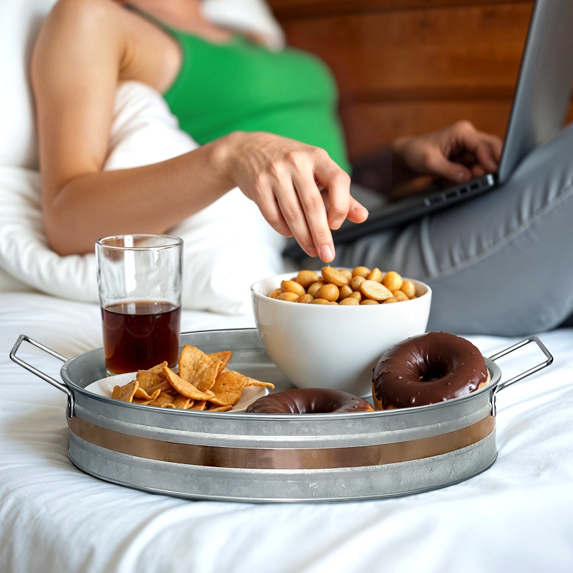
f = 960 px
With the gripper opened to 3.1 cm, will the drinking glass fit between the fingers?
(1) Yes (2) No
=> 2
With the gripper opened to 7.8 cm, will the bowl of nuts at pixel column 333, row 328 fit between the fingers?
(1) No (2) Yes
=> 1
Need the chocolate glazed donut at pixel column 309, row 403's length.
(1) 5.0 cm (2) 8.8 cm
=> 2
